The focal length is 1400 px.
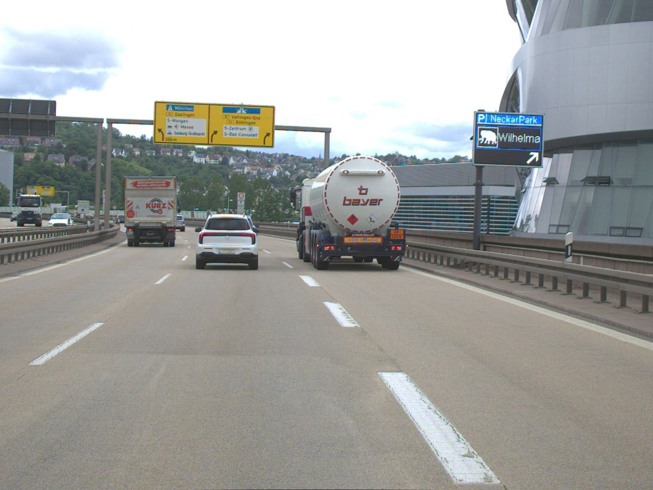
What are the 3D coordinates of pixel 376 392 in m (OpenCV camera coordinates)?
(0.45, 1.30, 12.38)

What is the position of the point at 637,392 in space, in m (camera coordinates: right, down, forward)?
(2.79, 1.31, 12.56)

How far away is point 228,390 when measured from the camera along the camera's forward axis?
12428mm

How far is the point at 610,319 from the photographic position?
70.2 feet

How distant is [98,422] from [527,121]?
32.6m

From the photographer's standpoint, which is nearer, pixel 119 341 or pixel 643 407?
pixel 643 407

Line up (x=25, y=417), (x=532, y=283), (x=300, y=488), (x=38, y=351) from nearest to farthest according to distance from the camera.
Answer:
(x=300, y=488)
(x=25, y=417)
(x=38, y=351)
(x=532, y=283)

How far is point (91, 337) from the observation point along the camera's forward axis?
57.2 ft

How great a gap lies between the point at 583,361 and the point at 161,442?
690cm

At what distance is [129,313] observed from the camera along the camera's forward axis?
21.6 metres

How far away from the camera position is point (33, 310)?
2211 cm

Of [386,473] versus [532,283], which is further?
[532,283]

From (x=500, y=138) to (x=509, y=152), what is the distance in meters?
0.48

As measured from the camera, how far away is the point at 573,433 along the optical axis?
10137mm

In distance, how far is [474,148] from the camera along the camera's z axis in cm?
4191

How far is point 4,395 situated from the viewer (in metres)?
11.8

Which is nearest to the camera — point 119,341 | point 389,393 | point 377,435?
point 377,435

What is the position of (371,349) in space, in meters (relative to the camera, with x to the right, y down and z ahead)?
(0.52, 1.21, 16.30)

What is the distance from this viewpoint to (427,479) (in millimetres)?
8284

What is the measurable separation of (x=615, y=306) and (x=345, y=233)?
18.0 m

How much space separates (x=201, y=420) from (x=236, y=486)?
2.57 m

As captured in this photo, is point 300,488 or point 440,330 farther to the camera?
point 440,330

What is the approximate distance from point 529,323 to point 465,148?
21622mm
